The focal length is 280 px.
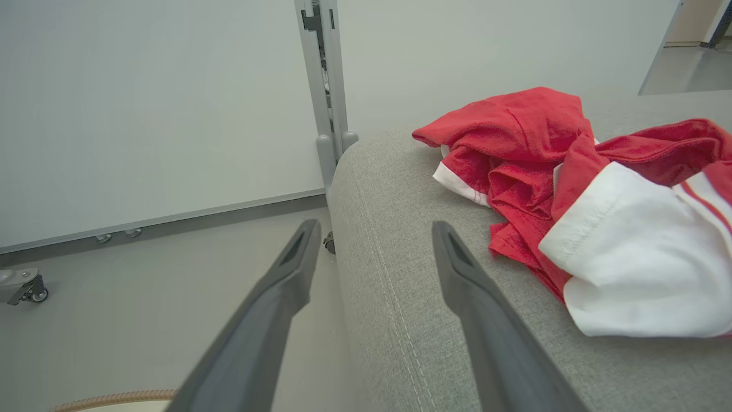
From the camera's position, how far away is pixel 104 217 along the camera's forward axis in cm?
71.1

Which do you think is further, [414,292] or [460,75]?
[460,75]

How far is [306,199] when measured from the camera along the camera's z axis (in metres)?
0.897

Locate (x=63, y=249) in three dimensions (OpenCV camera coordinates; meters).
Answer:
(-0.883, 0.131, 0.781)

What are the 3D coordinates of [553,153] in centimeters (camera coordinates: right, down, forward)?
(15.2, -4.1, 22.3)

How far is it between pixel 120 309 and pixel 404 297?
2.387ft

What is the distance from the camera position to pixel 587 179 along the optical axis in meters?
0.187

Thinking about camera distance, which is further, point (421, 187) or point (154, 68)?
point (154, 68)

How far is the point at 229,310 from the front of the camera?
60.0 cm

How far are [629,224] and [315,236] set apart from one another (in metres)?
0.178

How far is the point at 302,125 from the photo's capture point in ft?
2.282

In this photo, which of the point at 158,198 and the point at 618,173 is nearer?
the point at 618,173

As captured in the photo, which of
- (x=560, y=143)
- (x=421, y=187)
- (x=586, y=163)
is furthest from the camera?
(x=421, y=187)

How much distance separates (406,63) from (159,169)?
65.1cm

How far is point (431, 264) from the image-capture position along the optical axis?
234mm

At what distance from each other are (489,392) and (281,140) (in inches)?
28.19

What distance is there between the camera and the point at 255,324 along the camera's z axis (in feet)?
0.220

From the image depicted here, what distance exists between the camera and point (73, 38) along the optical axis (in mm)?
493

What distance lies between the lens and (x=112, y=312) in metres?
0.615

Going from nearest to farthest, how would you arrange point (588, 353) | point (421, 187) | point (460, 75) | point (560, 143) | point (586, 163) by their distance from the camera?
point (588, 353) < point (586, 163) < point (560, 143) < point (421, 187) < point (460, 75)

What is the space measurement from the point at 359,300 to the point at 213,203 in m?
0.646

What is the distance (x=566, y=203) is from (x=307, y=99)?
600 mm

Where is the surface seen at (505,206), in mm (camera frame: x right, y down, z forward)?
(115, 2, 229)
